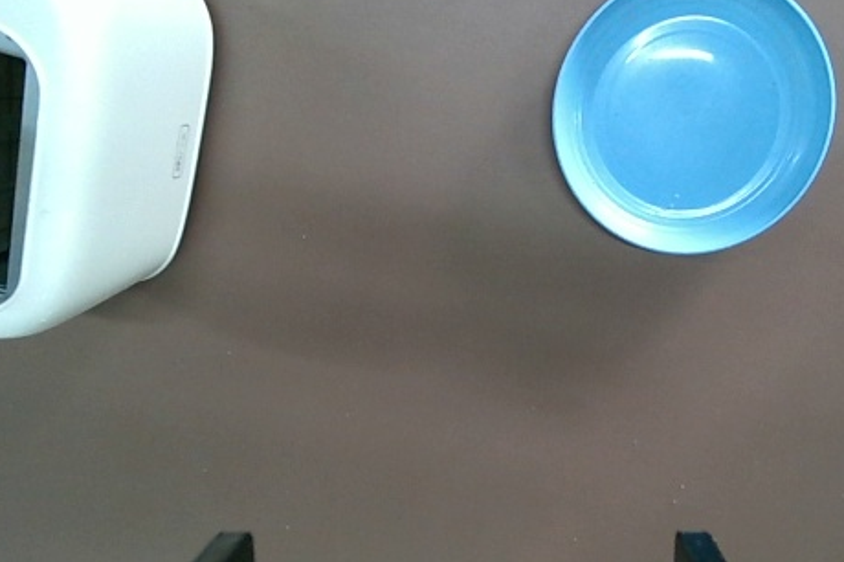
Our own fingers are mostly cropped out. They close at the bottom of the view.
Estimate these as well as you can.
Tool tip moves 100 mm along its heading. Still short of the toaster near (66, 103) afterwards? yes
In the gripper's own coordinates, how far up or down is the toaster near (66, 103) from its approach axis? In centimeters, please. 13.3 cm up
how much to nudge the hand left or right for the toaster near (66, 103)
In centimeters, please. 21.7 cm to the left
